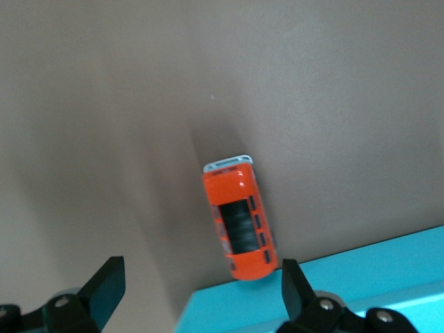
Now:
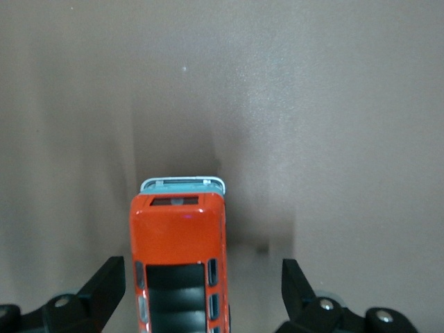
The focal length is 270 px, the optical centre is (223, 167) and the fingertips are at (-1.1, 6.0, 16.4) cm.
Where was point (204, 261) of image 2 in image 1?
[246, 197]
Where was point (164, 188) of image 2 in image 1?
[217, 167]
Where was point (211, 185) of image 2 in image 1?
[243, 160]
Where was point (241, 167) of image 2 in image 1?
[259, 146]
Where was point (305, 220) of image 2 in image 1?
[311, 167]
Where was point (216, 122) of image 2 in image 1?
[237, 123]
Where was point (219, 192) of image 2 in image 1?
[248, 162]
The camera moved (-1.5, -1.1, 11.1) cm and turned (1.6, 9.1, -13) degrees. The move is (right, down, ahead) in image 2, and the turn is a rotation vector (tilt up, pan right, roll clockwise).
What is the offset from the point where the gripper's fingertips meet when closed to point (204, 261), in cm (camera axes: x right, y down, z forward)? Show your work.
In image 1: (246, 197)
Lens distortion: small
Without the rotation = (246, 197) rotated by (-1.6, -9.1, 13) degrees = (195, 204)
Disparity in y = 204 − 261 = -57 px
Pixels from centre = 204 − 167 = 37 px
Depth = (focal length × move down − pixels from centre × move ahead) ÷ disparity = (270 × (-1.1) − 37 × 11.1) ÷ (-57) = (-297 − 410.7) ÷ (-57) = -707.7 ÷ (-57) = 12.4 cm
Right of the camera = (x − centre x) × depth ÷ focal length = (204 − 223) × 12.4 ÷ 270 = -0.9 cm
Down from the camera = (y − centre y) × depth ÷ focal length = (261 − 167) × 12.4 ÷ 270 = 4.3 cm
From the fingertips = (right, down, depth) − fingertips = (-0.9, 4.3, 12.4) − (-1.1, 6.0, 16.4) = (0.2, -1.7, -4.0) cm
Would the fingertips close on that exact spot? no
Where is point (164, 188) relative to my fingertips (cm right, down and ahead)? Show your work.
In image 1: (217, 167)
Lens distortion: small
Without the rotation = (217, 167) rotated by (-1.6, -9.1, 13) degrees = (173, 168)
Disparity in y = 168 − 188 = -20 px
Pixels from centre = 168 − 167 = 1 px
Depth = (focal length × move down − pixels from centre × move ahead) ÷ disparity = (270 × (-1.1) − 1 × 11.1) ÷ (-20) = (-297 − 11.1) ÷ (-20) = -308.1 ÷ (-20) = 15.4 cm
Right of the camera = (x − centre x) × depth ÷ focal length = (164 − 223) × 15.4 ÷ 270 = -3.4 cm
Down from the camera = (y − centre y) × depth ÷ focal length = (188 − 167) × 15.4 ÷ 270 = 1.2 cm
From the fingertips = (right, down, depth) − fingertips = (-3.4, 1.2, 15.4) − (-1.1, 6.0, 16.4) = (-2.3, -4.8, -1.0) cm
Would the fingertips close on that exact spot? no
